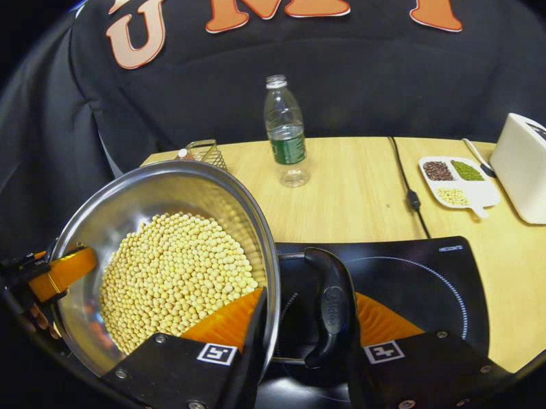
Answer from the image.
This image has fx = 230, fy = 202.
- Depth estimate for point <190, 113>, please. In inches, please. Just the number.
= 24.7
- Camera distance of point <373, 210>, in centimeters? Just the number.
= 33.8
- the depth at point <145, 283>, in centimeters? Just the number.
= 19.6
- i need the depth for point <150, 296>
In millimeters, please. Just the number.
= 184
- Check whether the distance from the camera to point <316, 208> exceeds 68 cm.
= No
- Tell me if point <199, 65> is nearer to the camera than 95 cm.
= Yes
